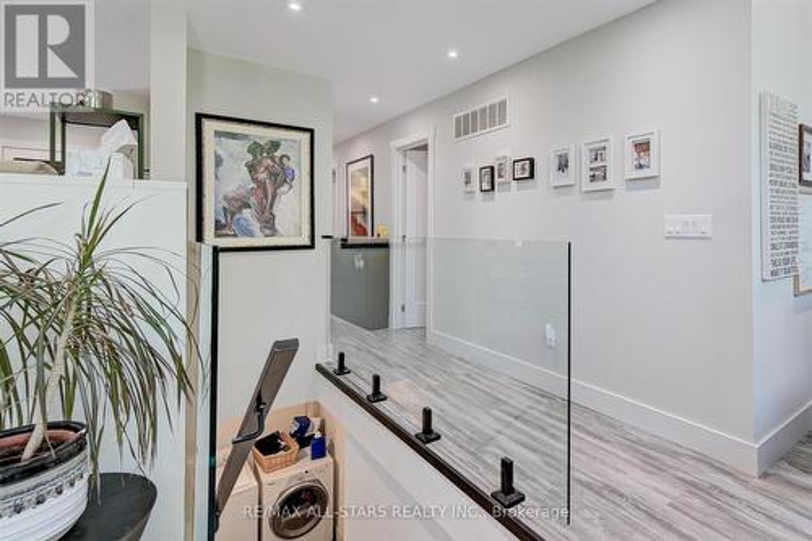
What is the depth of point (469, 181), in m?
3.912
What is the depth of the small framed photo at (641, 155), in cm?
258.4
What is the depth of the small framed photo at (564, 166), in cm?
305.2
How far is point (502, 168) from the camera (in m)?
3.545
